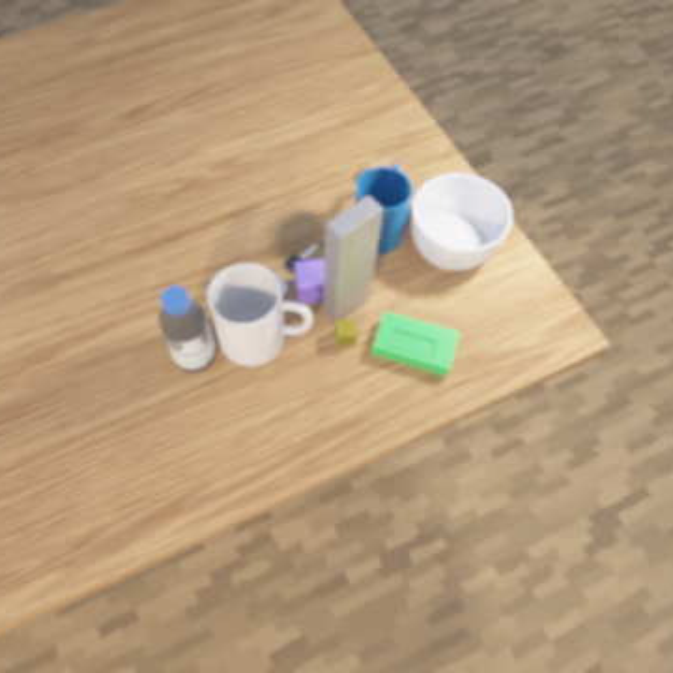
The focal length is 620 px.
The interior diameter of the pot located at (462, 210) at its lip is 4.9 inches.
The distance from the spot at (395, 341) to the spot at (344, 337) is 2.5 inches.
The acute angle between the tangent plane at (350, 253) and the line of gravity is 0°.
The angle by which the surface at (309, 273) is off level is 0°.
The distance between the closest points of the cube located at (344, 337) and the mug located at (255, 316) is 1.4 inches.
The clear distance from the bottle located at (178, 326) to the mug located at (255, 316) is 0.3 inches.
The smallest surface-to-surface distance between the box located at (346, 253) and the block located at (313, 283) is 0.4 inches.
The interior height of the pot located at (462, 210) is 2.5 inches.
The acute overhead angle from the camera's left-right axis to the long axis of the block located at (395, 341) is 18°.
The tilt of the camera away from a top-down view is 28°.
